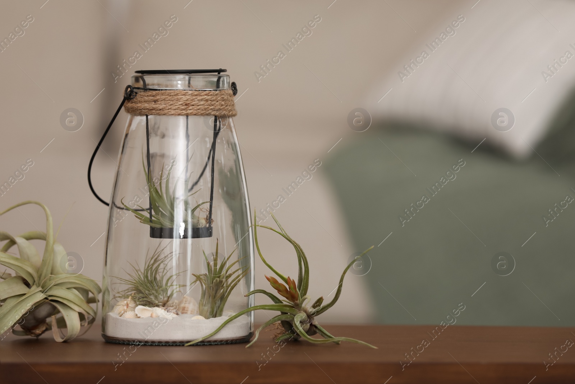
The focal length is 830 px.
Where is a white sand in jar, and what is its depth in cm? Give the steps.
Position in the image: (174, 328)
Edge pixels: (106, 328), (249, 328)
Size in the image = 249 − 106 = 143 px
Physical size ≈ 12.3 cm
Distance = focal length × physical size / size in the image = 830 × 12.3 / 143 = 71.4 cm
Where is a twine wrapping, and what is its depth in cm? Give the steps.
Position in the image: (182, 103)
Edge pixels: (125, 104), (235, 105)
Size in the image = √((235 − 125)² + (105 − 104)²) = 110 px
Physical size ≈ 9.8 cm
Distance = focal length × physical size / size in the image = 830 × 9.8 / 110 = 73.9 cm
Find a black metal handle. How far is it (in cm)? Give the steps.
Position in the image: (127, 95)
Edge pixels: (90, 190), (128, 85)
Size in the image = √((128 − 90)² + (190 − 85)²) = 112 px
Physical size ≈ 10.0 cm
Distance = focal length × physical size / size in the image = 830 × 10.0 / 112 = 74.1 cm
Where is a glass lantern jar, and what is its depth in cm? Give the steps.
Position in the image: (178, 216)
Edge pixels: (175, 343), (182, 71)
Size in the image = √((182 − 175)² + (343 − 71)²) = 272 px
Physical size ≈ 24.1 cm
Distance = focal length × physical size / size in the image = 830 × 24.1 / 272 = 73.5 cm
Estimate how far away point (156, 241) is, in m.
0.731
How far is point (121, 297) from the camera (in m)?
0.738
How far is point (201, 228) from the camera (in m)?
0.731
